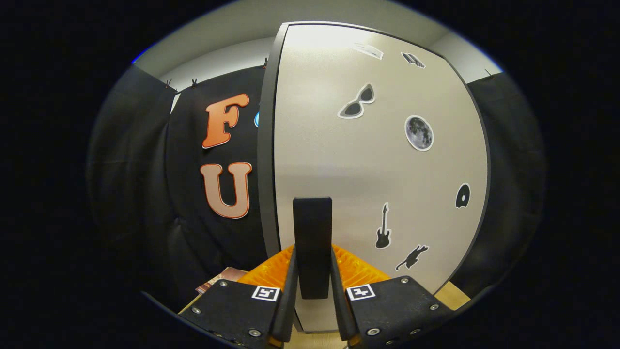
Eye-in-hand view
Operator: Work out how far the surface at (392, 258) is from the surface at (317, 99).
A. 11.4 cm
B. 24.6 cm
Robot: B. 24.6 cm
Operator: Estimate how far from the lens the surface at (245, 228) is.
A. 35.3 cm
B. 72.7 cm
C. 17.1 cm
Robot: B. 72.7 cm
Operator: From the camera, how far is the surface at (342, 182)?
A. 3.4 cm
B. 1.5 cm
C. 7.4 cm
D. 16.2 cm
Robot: D. 16.2 cm
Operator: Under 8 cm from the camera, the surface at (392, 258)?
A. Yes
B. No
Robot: B. No
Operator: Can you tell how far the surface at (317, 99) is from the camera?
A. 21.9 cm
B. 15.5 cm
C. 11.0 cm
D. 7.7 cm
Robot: B. 15.5 cm
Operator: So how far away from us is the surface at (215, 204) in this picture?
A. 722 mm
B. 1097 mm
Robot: A. 722 mm
